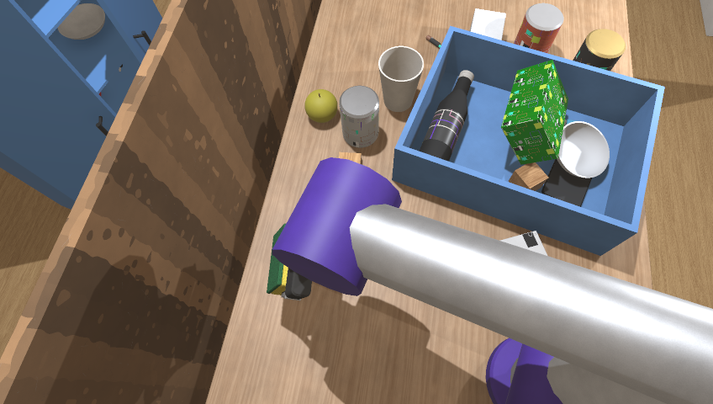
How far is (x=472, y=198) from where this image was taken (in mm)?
795

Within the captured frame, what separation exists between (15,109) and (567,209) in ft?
3.81

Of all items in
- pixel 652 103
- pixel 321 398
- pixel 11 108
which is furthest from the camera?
pixel 11 108

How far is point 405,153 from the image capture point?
0.75m

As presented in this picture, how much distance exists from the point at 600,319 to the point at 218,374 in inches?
23.59

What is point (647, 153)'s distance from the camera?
2.407 ft

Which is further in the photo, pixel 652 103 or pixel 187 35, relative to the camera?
pixel 652 103

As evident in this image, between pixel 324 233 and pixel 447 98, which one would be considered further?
pixel 447 98

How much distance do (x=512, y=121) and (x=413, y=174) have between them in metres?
0.19

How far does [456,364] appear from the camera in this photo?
2.368 ft

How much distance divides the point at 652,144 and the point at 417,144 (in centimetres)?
40.4

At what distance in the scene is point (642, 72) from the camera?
1858 mm

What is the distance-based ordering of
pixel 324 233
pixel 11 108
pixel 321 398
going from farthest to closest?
pixel 11 108, pixel 321 398, pixel 324 233

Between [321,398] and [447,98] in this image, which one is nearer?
[321,398]

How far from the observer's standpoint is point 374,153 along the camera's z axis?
2.919 feet

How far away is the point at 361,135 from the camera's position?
2.794 feet

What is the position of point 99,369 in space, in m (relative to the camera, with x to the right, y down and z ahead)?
(-0.278, 0.180, 0.476)

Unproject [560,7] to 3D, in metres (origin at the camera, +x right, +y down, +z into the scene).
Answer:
(0.478, -0.457, 1.034)

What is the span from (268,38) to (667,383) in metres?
0.78

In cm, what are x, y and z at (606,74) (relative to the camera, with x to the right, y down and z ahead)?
(45.6, -23.2, 80.3)

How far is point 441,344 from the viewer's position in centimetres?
73.5

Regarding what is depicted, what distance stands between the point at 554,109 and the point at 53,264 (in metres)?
0.78

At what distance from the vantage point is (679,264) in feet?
4.99
